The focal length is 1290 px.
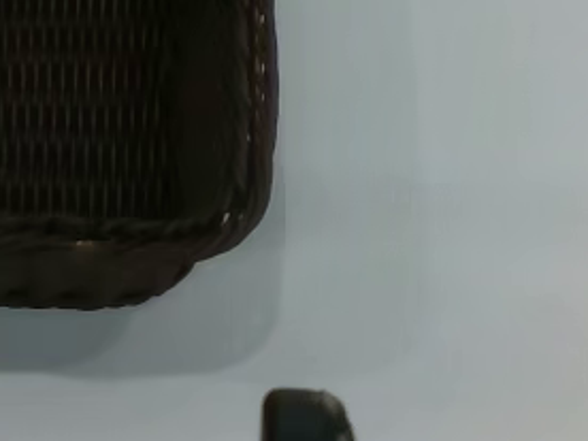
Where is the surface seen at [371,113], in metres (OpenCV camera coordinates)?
(0.034, -0.046, 0.567)

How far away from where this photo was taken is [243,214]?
0.43m

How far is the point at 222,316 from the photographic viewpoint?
0.52m

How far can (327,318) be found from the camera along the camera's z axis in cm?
51.9

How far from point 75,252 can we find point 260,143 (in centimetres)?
7.4

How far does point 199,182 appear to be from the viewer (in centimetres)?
49.5

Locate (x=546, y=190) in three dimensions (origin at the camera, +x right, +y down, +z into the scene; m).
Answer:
(0.103, -0.013, 0.554)

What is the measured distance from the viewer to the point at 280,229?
21.13 inches

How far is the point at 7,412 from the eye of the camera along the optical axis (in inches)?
19.28

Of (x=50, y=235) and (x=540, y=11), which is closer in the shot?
(x=50, y=235)

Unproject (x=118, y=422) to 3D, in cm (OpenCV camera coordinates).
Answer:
(-6.6, 7.6, 49.1)

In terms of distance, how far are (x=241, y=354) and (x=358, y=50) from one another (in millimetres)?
157

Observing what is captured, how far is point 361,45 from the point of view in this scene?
0.58m

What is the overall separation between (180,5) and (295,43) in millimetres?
55

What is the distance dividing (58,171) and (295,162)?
0.329 ft

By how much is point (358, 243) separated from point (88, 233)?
0.465ft

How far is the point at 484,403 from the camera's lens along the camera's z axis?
50.7cm

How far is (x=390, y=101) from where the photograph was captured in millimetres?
571

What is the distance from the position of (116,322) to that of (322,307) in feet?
0.27
